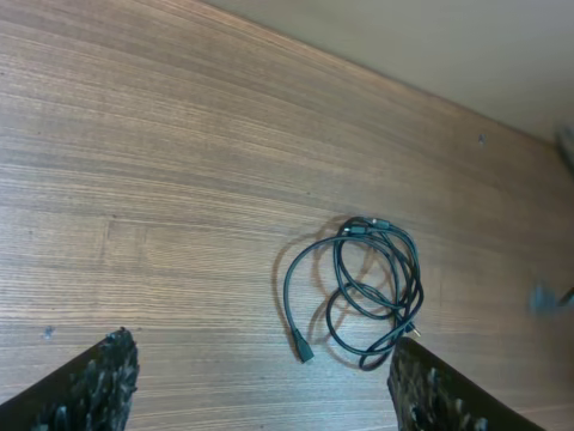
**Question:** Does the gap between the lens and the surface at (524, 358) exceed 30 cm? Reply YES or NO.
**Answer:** YES

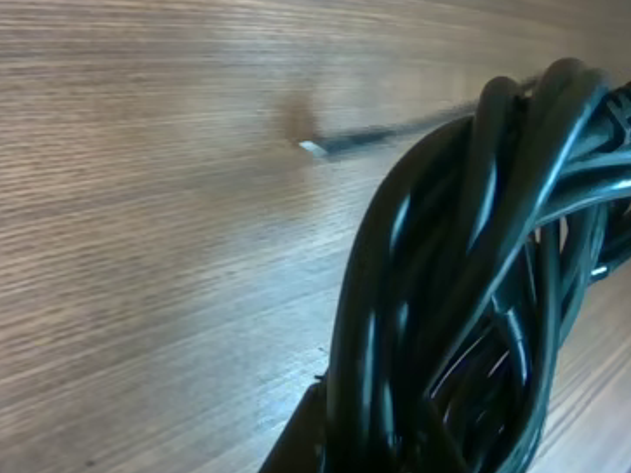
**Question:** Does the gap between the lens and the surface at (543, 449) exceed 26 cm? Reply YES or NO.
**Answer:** YES

